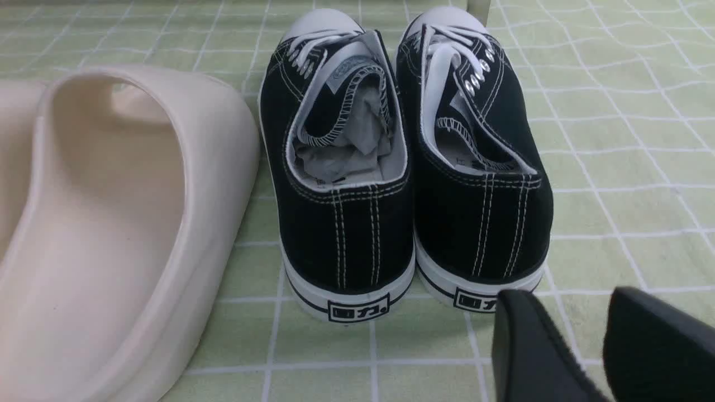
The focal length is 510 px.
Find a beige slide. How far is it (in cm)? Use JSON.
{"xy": [145, 141], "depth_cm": 33.2}
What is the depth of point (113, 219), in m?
0.298
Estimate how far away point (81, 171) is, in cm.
30.0
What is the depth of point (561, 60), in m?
0.438
